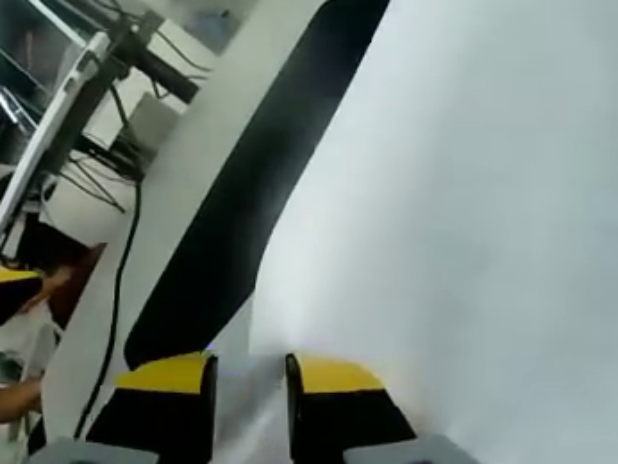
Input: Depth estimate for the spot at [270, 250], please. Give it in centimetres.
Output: 16.9 centimetres.
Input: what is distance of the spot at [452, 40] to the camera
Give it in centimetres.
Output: 14.9 centimetres.
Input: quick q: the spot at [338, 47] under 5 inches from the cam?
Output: No.
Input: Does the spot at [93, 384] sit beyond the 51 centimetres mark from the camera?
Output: No.
